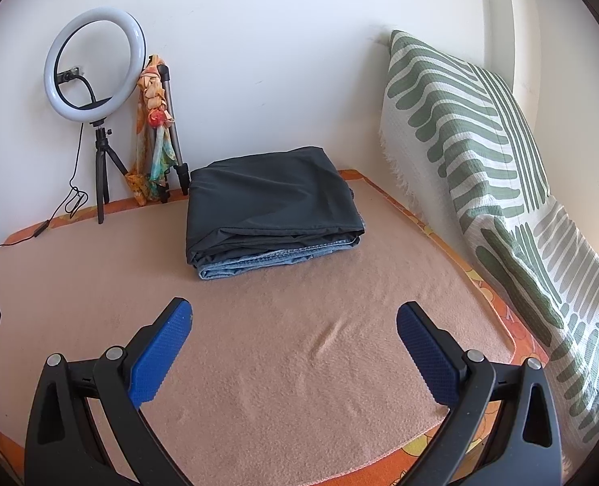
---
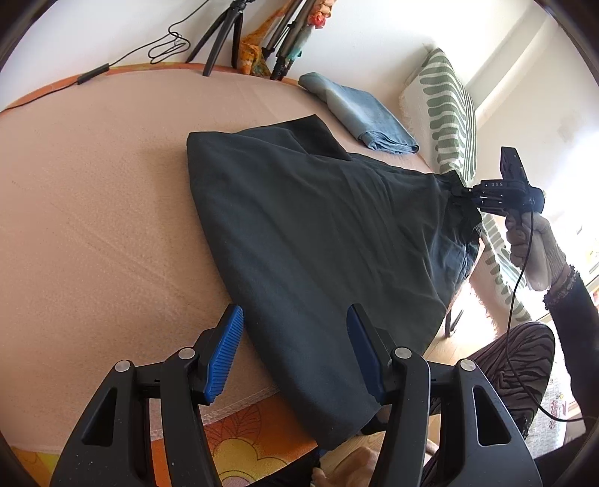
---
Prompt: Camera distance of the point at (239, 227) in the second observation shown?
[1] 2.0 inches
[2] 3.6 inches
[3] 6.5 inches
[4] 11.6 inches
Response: [3]

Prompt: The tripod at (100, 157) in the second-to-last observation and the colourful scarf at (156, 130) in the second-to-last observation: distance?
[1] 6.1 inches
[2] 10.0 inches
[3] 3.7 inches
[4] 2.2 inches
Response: [1]

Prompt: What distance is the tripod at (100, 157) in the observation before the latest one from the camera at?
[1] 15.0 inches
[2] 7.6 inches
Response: [1]

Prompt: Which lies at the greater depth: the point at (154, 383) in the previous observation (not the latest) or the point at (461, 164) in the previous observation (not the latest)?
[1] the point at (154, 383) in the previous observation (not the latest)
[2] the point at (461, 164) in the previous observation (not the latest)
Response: [2]

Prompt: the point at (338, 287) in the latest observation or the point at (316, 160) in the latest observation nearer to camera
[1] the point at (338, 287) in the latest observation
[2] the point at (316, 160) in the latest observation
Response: [1]

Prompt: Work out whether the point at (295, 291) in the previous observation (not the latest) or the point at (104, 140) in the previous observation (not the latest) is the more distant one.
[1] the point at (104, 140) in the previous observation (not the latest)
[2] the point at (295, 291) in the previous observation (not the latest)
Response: [1]

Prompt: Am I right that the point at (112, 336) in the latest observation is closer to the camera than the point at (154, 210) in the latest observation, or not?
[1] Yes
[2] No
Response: [1]

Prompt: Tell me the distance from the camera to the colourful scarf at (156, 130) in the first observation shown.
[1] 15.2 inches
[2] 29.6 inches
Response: [1]

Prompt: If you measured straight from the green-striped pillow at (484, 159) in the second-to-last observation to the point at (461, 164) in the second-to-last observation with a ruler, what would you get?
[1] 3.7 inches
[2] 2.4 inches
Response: [1]

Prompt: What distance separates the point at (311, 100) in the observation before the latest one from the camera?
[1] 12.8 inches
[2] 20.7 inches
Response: [2]

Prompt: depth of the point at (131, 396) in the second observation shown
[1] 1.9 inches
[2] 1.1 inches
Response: [1]

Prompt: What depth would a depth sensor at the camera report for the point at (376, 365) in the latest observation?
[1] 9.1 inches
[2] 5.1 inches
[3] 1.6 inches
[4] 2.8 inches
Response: [4]

